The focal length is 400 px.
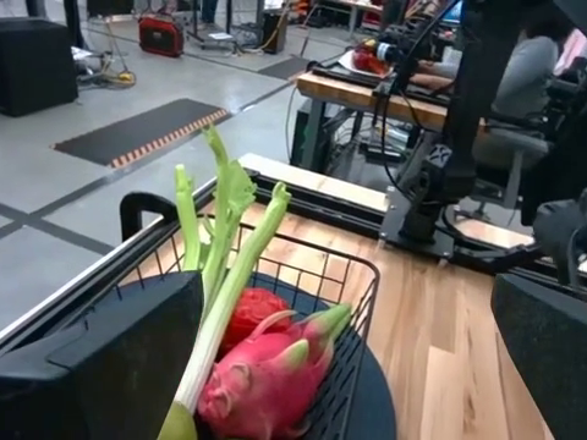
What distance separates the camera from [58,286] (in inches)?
67.31

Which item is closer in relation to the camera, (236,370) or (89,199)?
(236,370)

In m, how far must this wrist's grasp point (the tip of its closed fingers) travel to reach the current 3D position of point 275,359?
0.261

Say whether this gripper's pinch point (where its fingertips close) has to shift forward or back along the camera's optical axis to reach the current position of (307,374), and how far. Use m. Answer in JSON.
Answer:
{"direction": "forward", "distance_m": 0.248}

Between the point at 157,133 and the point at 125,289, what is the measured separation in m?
2.890

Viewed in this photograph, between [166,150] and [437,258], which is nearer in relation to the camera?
[437,258]

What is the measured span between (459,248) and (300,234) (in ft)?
0.903

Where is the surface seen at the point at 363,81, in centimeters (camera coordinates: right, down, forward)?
(30.9, -60.7, 171.7)

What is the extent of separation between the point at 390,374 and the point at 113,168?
101.40 inches

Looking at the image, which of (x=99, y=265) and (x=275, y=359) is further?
(x=99, y=265)

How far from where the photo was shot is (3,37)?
286.0 cm

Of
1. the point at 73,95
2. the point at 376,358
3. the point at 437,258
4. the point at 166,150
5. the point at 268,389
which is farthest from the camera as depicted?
the point at 73,95

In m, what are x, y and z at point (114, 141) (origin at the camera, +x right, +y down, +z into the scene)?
(-1.301, -0.576, 2.973)

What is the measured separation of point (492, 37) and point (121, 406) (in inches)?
22.13

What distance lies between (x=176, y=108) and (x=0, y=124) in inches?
51.48

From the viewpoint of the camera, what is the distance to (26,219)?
2064 millimetres

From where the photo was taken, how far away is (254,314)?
41.6 centimetres

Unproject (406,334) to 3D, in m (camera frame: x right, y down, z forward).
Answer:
(0.150, 0.151, 0.512)

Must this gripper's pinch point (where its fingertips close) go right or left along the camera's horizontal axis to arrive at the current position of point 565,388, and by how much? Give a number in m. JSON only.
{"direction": "right", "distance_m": 0.038}

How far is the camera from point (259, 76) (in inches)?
188.45

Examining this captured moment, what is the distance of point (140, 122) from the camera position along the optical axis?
130.54 inches

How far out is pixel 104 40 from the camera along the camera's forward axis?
484.4 cm

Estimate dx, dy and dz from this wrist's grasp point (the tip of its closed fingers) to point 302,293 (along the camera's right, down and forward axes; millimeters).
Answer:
(-4, 83, 442)

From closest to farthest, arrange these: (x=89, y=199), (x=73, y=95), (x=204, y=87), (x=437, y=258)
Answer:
(x=437, y=258) → (x=89, y=199) → (x=73, y=95) → (x=204, y=87)

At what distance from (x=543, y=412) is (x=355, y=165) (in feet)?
8.854

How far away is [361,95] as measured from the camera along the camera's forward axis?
161.9cm

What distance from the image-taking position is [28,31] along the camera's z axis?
9.831ft
